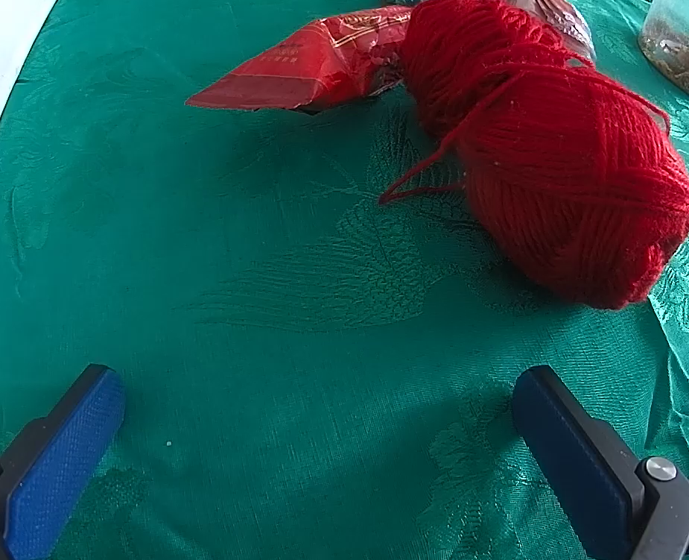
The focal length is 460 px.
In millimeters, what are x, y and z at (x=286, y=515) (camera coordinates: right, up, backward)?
(-13, -55, -96)

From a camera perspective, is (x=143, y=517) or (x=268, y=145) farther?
(x=268, y=145)

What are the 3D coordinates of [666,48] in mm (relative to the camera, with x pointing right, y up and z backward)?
(198, 132, -200)

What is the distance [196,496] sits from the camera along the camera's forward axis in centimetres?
9.6

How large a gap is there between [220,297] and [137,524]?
66 millimetres

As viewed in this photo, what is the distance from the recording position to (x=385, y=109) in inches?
6.63

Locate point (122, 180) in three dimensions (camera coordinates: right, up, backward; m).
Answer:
(-0.078, 0.034, -0.145)

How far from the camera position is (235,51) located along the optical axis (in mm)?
188

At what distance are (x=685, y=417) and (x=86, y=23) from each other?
337 mm

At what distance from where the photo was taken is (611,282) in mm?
101

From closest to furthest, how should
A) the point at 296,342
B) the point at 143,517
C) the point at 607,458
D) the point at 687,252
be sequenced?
the point at 607,458
the point at 143,517
the point at 296,342
the point at 687,252

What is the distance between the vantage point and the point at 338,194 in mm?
145

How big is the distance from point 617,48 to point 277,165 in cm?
22.7

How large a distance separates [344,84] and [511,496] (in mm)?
128

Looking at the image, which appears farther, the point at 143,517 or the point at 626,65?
the point at 626,65

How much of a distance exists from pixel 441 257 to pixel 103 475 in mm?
111

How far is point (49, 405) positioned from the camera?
0.339ft

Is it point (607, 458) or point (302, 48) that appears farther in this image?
point (302, 48)

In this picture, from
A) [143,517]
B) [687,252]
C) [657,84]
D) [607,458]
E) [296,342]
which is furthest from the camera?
[657,84]

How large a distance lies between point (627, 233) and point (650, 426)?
6.1 centimetres

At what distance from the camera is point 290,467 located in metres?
0.10

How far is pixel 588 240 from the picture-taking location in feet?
0.32

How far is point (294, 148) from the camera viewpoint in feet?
0.51
